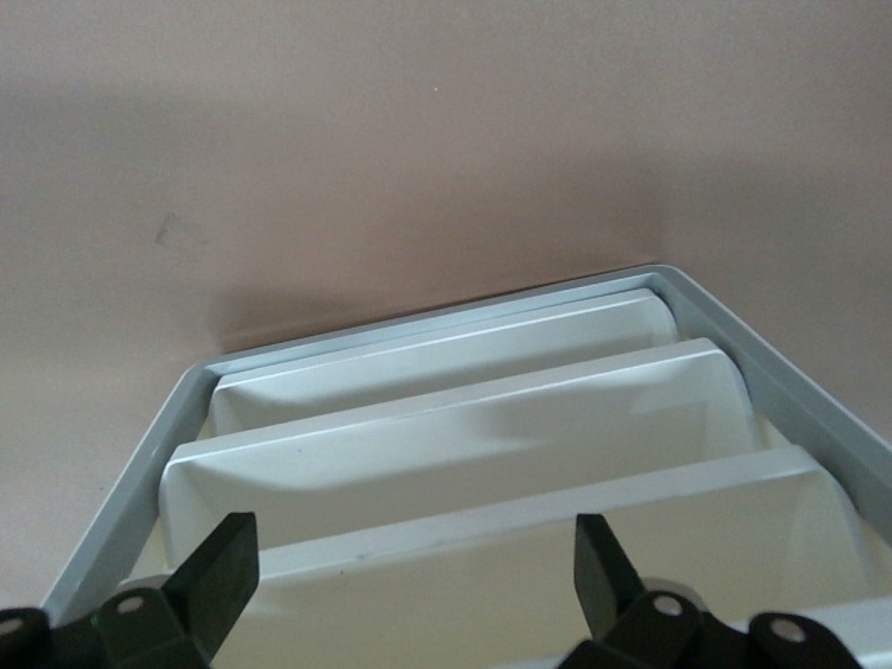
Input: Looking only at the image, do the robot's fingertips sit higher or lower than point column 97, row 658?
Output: higher
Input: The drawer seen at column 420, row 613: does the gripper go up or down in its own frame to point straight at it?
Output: down
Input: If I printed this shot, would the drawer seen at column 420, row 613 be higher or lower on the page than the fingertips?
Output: lower
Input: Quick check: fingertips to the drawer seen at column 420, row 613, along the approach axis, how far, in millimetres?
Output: 33 mm
